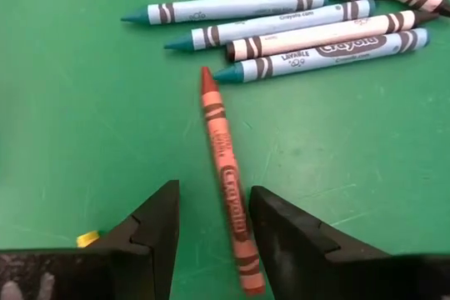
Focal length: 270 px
From the end effector fingertips to the red-brown crayon at pixel (x=226, y=179) it is 0.8 centimeters.
